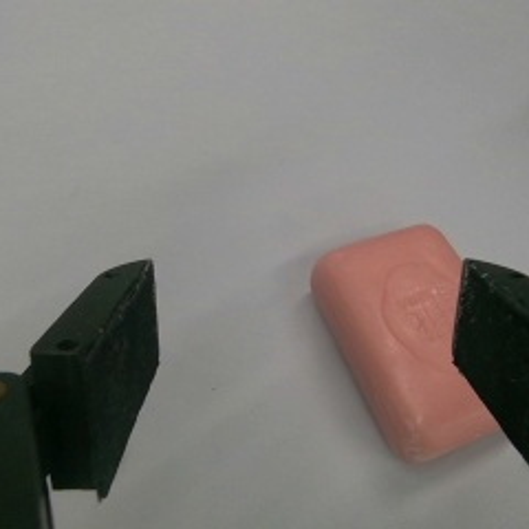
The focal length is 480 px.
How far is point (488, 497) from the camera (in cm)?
15.7
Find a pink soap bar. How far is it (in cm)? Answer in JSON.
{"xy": [386, 281], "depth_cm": 16.7}
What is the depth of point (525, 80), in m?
0.28
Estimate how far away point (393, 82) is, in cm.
27.1
